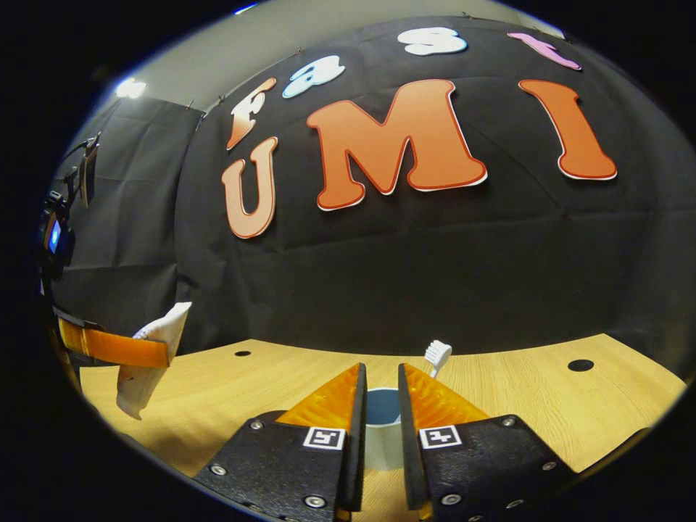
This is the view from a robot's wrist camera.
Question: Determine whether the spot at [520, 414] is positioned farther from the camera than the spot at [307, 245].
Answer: no

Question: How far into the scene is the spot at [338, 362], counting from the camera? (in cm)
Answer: approximately 45.1 centimetres

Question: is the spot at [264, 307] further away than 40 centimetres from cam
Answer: yes

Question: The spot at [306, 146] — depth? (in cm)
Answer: approximately 47.9 centimetres

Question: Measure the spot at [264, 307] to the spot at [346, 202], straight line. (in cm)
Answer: approximately 41.9 centimetres

